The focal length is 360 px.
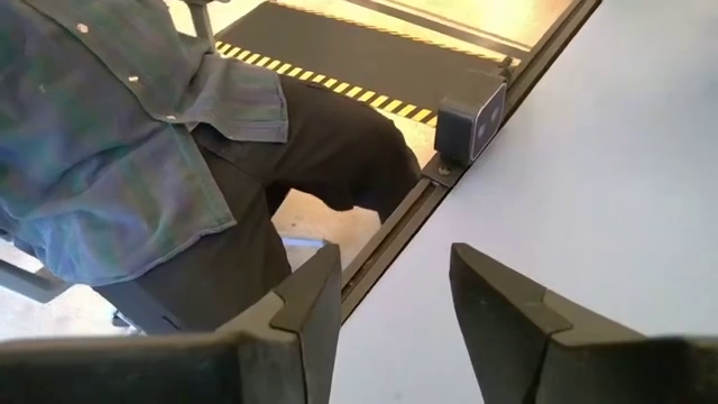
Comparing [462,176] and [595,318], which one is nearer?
[595,318]

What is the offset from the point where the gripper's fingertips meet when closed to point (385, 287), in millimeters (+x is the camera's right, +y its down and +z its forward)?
(6, 33, 110)

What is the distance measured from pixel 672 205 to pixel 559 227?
0.073 metres

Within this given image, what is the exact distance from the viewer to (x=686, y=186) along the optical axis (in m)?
0.234

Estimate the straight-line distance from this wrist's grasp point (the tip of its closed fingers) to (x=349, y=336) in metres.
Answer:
0.113

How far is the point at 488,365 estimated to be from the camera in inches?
3.19

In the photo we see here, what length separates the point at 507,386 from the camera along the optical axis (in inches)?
2.87

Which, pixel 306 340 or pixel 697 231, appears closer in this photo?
pixel 306 340

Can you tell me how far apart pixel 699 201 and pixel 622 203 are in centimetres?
4.5

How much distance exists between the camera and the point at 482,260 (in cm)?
9.1

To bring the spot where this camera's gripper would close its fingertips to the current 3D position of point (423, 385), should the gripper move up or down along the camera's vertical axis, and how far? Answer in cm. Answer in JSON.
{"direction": "down", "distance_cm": 7.6}

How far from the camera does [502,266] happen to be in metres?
0.087

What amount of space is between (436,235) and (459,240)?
0.014 metres

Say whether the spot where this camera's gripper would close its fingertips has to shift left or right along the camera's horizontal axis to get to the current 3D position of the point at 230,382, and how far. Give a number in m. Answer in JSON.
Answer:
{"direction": "left", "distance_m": 0.024}

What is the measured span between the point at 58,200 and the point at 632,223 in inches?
16.91

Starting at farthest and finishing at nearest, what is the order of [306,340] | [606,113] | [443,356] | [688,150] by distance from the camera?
[606,113] → [688,150] → [443,356] → [306,340]

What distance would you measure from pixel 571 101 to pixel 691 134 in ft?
0.264

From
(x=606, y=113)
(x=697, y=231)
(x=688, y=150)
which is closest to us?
(x=697, y=231)

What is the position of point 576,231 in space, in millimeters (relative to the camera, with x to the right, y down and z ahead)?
(135, 18, 226)

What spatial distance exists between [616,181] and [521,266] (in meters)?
0.095

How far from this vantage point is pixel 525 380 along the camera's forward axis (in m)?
0.066

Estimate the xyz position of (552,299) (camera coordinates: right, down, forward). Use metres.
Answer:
(0.038, 0.019, 0.071)

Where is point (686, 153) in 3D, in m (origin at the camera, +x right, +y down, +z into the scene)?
(0.225, -0.034, 0.248)

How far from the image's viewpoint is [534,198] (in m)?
0.242

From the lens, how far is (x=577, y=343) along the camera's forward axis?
0.179 ft

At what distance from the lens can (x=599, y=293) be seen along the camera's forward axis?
20.3 cm

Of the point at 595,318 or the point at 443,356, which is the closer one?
the point at 595,318
